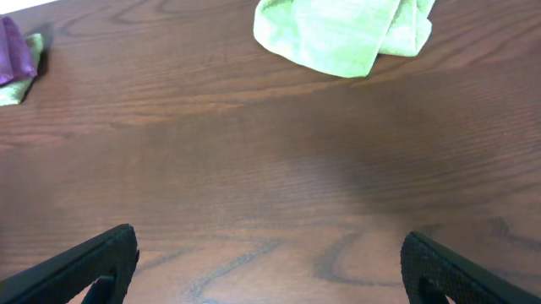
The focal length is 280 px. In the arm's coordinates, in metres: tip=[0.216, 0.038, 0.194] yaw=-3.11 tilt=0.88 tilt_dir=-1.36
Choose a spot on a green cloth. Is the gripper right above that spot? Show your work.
Green cloth: pixel (327, 34)
Spot straight below the gripper: (312, 269)
Error right in the image ≈ 0.039 m
Error up in the image ≈ 0.284 m
Image right, in the arm's axes = (cos(yaw), sin(yaw)) = (cos(-3.11), sin(-3.11)) = (-1.000, -0.032)
Image up, in the arm's axes = (-sin(yaw), cos(yaw)) = (0.032, -1.000)
Move = error right × image right + error up × image up = 0.039 × (-1.000, -0.032) + 0.284 × (0.032, -1.000) = (-0.030, -0.285) m
Goal = tip + move = (0.216, 0.038) + (-0.030, -0.285) = (0.186, -0.247) m
Distance to move = √((-0.030)² + (-0.285)²) = 0.287 m
Lined up (within 0.02 m)? 0.287 ≥ 0.02, so no
